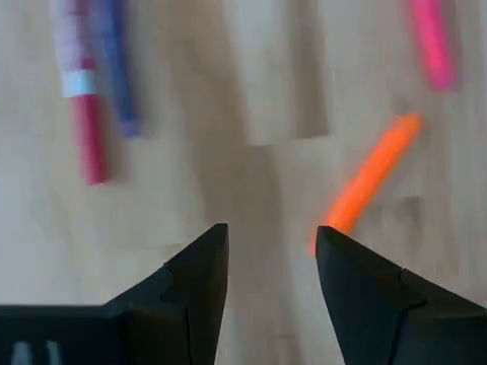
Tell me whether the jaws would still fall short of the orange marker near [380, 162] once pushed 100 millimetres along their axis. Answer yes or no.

No.

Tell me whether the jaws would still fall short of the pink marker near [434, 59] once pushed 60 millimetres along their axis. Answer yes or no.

Yes.

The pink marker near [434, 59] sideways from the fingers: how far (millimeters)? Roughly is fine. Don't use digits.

Right by eighty-five millimetres.

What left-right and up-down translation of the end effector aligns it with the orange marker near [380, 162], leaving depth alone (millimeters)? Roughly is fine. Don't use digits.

Right by fifty-eight millimetres, up by nine millimetres.

